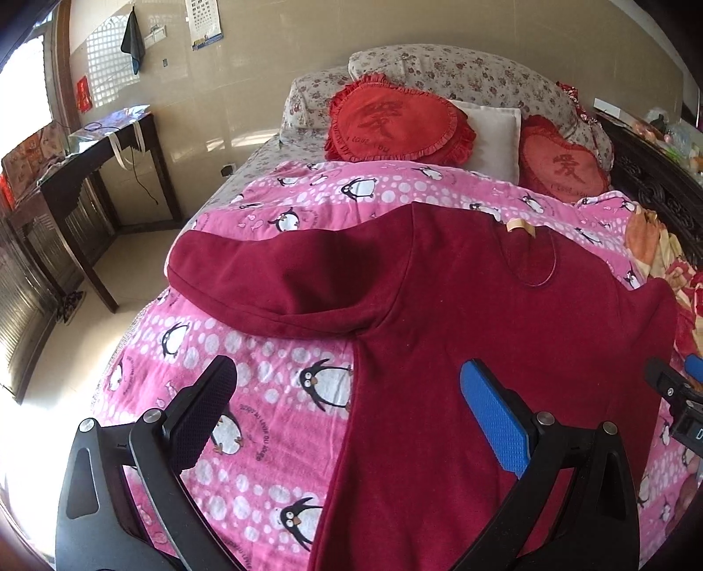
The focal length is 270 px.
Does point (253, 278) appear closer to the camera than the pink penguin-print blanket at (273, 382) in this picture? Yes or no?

no

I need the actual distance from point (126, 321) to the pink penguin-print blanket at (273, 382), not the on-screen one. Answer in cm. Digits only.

129.2

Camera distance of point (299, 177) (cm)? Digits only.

53.4

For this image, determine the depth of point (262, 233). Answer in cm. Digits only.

35.9

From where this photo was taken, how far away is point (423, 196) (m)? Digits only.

0.352

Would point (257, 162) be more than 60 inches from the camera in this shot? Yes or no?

no

